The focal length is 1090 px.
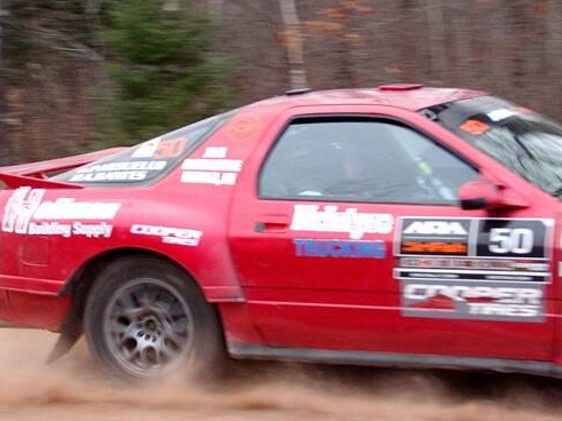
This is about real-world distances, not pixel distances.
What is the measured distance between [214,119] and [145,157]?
0.45 meters

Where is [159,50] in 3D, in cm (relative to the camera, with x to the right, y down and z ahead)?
(-123, -162, 1107)

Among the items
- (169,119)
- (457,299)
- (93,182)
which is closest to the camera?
(457,299)

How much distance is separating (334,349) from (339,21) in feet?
27.3

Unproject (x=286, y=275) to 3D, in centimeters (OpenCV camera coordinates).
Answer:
(3, 32, 543)

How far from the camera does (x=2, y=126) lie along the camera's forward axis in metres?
13.2

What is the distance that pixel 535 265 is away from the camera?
492 cm

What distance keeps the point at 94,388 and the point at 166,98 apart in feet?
18.2

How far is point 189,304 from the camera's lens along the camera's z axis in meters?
5.70

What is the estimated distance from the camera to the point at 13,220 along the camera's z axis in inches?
243

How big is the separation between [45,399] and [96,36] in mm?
8660

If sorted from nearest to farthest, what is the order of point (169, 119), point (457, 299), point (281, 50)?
point (457, 299) → point (169, 119) → point (281, 50)

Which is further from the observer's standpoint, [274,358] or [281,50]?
[281,50]

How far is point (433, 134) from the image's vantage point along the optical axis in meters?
5.34

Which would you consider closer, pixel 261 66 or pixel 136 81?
pixel 136 81

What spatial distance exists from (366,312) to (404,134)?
914 mm

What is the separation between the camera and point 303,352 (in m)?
5.51

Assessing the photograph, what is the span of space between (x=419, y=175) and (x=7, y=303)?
250cm

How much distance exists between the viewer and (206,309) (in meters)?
5.66

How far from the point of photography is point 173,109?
11038 mm

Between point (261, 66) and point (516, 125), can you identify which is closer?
point (516, 125)

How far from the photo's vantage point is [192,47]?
11171 millimetres

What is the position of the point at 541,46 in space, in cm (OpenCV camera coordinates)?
(292, -184, 1216)
